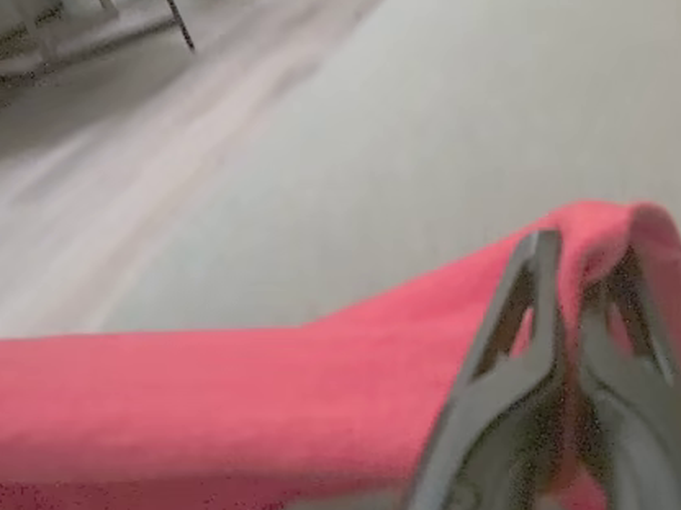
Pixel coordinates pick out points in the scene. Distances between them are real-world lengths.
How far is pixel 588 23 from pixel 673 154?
0.27 m

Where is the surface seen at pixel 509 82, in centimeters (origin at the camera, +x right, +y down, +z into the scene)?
(13.5, -14.2, 64.8)

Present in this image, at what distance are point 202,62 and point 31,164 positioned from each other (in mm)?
530

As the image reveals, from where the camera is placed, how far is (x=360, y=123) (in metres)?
0.69

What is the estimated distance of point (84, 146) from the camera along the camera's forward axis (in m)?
2.06

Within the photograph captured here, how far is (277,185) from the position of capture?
646mm

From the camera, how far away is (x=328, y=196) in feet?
1.96

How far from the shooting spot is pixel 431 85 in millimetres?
704

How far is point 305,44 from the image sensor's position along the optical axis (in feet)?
7.38

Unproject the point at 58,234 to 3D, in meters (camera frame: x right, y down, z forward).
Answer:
(-0.501, -0.043, 1.671)

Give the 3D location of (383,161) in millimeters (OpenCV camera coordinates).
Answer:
(32, -70, 610)

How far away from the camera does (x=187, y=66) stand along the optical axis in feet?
7.76

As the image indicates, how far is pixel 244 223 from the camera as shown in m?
0.62

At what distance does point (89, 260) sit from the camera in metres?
1.52
